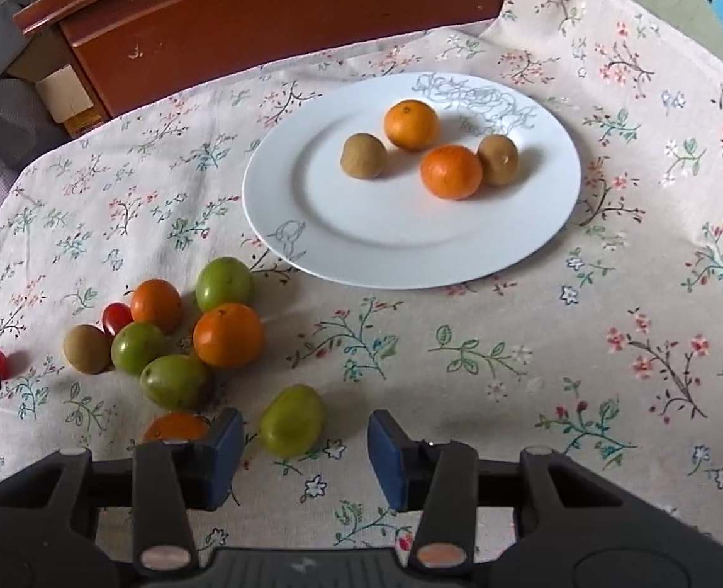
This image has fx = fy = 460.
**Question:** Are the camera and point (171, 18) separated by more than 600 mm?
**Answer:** no

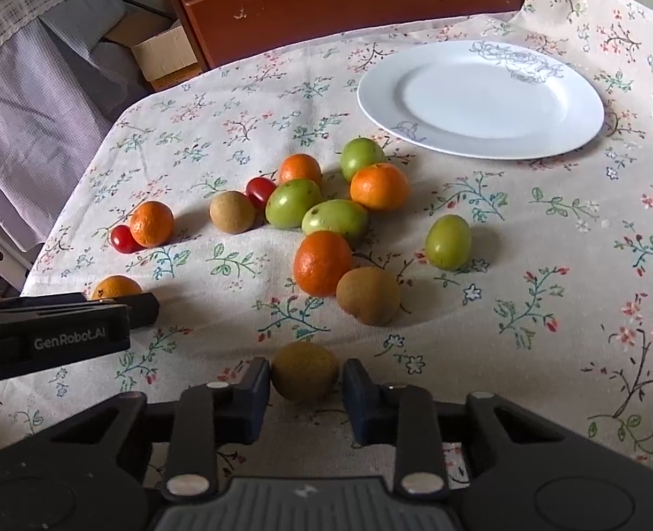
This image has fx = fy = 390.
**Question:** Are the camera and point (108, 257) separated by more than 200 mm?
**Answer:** yes

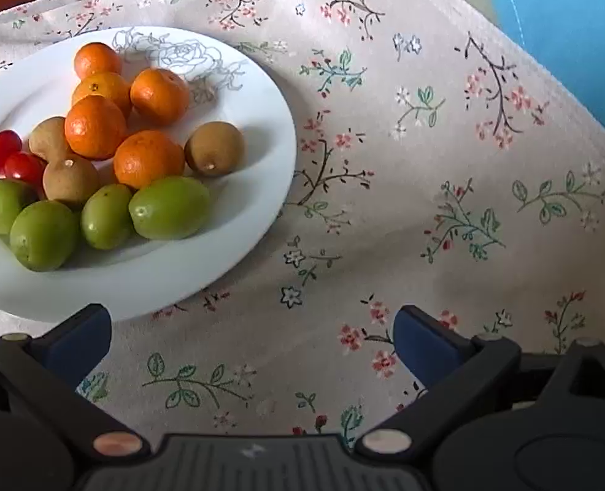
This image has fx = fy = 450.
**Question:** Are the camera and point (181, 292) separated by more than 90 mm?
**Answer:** yes

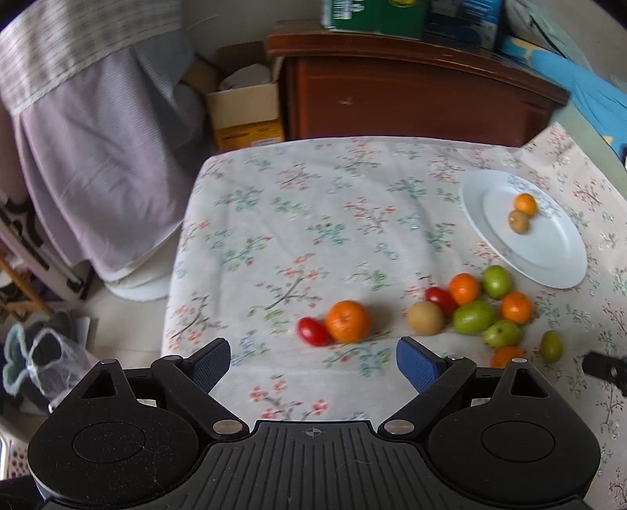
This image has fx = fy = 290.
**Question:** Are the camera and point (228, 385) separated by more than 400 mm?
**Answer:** no

